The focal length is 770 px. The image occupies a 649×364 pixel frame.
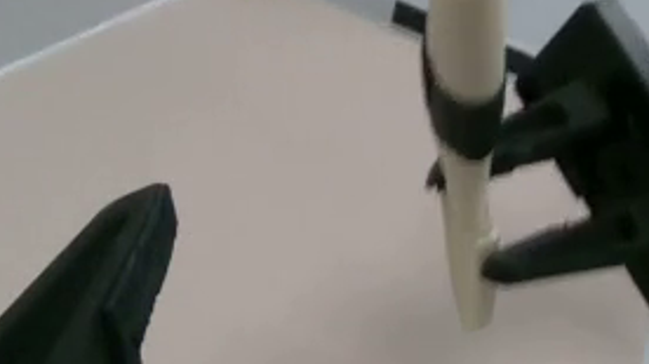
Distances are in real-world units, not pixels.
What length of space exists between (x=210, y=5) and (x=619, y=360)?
2.020ft

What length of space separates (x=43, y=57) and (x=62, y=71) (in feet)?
0.07

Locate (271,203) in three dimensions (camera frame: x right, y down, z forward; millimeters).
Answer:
(-44, 19, 648)

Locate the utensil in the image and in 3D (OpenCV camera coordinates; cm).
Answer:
(469, 55), at (3.1, -2.7, 16.7)

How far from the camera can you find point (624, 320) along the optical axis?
23.93 inches

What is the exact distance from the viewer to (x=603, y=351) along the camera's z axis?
570 millimetres

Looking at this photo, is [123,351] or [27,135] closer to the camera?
[123,351]

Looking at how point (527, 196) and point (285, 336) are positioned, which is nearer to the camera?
point (285, 336)

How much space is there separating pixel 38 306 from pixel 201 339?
425mm

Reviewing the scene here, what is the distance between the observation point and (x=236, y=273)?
1.868ft

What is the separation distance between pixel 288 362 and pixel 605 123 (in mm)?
298

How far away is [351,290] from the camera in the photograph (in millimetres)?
577

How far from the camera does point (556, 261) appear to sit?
9.94 inches

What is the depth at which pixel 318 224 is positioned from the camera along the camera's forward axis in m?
0.64

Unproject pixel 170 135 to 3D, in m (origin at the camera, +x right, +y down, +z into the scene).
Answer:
(-0.136, -0.040, 0.704)

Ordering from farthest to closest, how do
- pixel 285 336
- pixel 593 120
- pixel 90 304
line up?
pixel 285 336
pixel 593 120
pixel 90 304

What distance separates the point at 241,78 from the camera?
32.14 inches

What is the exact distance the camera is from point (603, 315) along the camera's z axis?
1.987ft
